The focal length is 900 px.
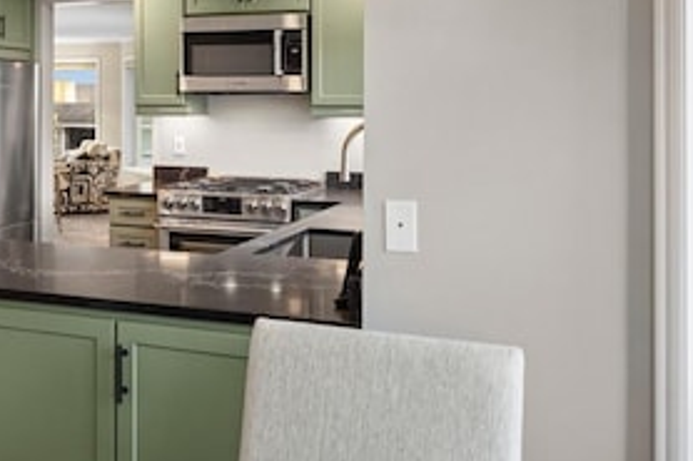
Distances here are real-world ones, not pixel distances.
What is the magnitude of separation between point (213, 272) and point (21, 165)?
3.33 m

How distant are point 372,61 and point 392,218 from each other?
374 millimetres

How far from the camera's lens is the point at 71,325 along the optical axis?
2.33 meters

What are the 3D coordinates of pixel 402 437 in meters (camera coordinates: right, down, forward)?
(0.08, 0.33, 1.50)

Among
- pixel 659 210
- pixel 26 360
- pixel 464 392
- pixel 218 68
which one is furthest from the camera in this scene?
pixel 218 68

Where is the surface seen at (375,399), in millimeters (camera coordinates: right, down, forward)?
(41, 277, 1523)

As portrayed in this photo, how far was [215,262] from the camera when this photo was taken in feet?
9.52

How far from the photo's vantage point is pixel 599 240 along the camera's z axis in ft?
6.70

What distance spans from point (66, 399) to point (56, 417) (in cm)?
6

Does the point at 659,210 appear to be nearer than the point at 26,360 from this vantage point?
Yes

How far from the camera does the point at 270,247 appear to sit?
3.52 m

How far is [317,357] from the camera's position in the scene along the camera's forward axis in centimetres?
156

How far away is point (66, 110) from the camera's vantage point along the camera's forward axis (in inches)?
482

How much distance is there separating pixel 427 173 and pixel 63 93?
36.7 feet

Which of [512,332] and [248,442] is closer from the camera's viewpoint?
[248,442]

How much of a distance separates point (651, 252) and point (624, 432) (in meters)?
0.40

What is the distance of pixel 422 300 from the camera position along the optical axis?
7.04 feet

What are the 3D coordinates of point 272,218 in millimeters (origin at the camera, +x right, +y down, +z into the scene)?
(-414, -72, 4919)

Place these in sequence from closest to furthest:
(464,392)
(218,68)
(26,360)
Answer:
(464,392) → (26,360) → (218,68)

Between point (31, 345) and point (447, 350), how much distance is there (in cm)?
133

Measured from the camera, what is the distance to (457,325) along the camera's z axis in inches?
83.9

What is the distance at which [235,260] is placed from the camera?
297 cm
